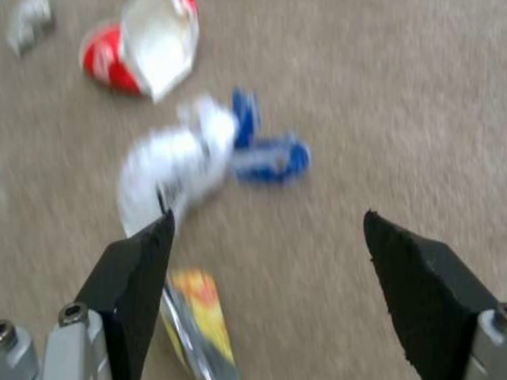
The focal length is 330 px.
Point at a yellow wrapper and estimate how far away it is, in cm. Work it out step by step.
Pixel: (205, 344)
Opposite edges: (175, 353), (228, 336)
Span in pixels = √((228 - 175)² + (353 - 336)²) = 56 px
Physical span ≈ 4.2 cm
Depth = focal length × physical span / span in pixels = 330 × 4.2 / 56 = 24.8 cm
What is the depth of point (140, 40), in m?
0.386
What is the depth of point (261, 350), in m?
0.262
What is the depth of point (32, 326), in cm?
27.0
